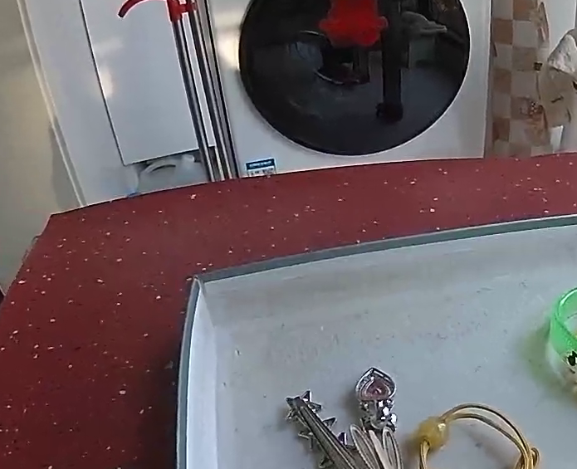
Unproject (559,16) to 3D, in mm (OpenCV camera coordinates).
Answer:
(648, -587, 1084)

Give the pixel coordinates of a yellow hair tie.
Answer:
[469,468]

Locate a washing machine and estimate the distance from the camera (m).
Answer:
(349, 36), 1.015 m

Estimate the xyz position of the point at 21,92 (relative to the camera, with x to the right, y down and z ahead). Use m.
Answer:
(-0.450, -0.255, 0.759)

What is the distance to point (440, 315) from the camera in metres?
0.257

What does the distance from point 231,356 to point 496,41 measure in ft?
3.688

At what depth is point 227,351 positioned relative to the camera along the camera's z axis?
261 millimetres

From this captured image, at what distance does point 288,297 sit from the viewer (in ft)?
0.891

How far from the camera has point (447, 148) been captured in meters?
1.191

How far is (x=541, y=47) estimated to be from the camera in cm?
109.0

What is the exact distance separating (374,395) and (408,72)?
0.988 meters

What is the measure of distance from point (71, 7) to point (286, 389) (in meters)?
0.988

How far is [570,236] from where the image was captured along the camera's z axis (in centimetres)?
26.9

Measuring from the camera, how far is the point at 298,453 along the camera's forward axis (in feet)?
0.668

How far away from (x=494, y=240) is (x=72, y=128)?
2.694ft

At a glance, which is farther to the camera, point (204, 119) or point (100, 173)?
point (100, 173)

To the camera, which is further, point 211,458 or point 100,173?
point 100,173

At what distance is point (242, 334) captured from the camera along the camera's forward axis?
0.884 feet
